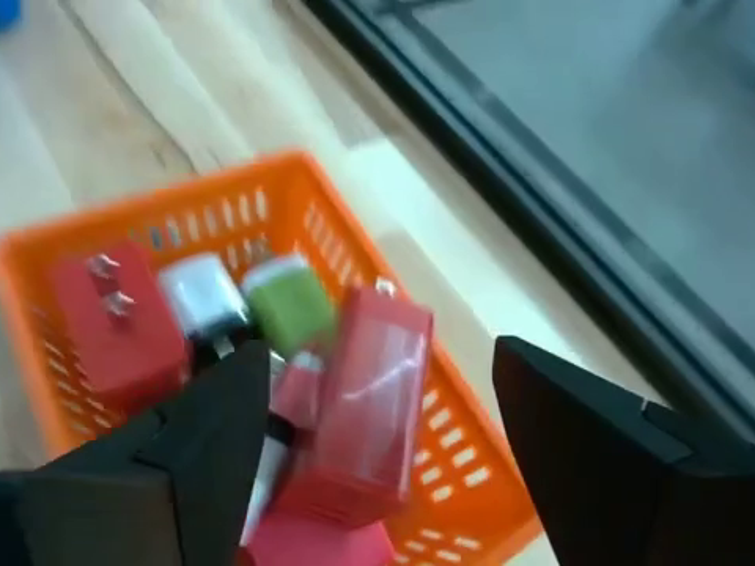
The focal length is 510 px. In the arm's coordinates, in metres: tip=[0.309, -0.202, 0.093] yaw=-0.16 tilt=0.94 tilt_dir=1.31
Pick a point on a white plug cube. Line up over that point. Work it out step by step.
White plug cube: at (205, 294)
Going straight down, the gripper lands at: (372, 411)
Error right in the picture ≈ -0.052 m
Error up in the picture ≈ 0.048 m
Picture right, in the arm's axes = (cos(yaw), sin(yaw)) = (cos(-0.16), sin(-0.16)) = (0.987, -0.159)
Picture up, in the arm's axes = (-sin(yaw), cos(yaw)) = (0.159, 0.987)
Move = error right * picture right + error up * picture up = -0.052 * (0.987, -0.159) + 0.048 * (0.159, 0.987) = (-0.044, 0.056) m
Goal = tip + move = (0.309, -0.202) + (-0.044, 0.056) = (0.265, -0.146) m
Distance to move = sqrt((-0.044)^2 + 0.056^2) = 0.071 m
Lined up to begin with (within 0.02 m)? 0.071 >= 0.02, so no
